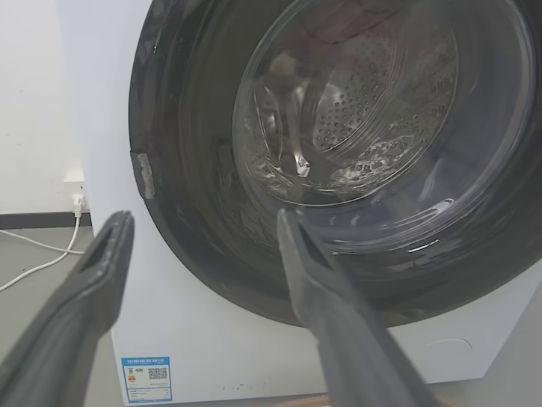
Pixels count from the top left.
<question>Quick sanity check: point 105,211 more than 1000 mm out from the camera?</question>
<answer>no</answer>
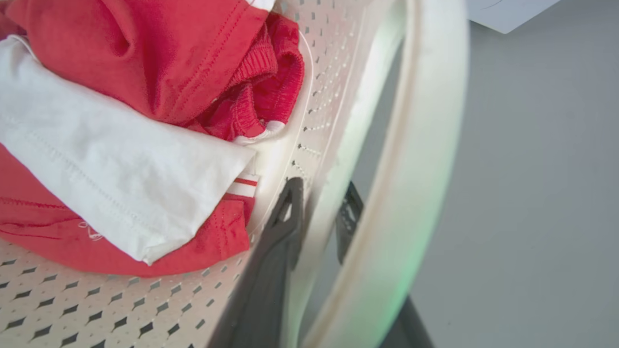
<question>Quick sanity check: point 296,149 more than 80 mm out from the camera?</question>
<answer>yes</answer>
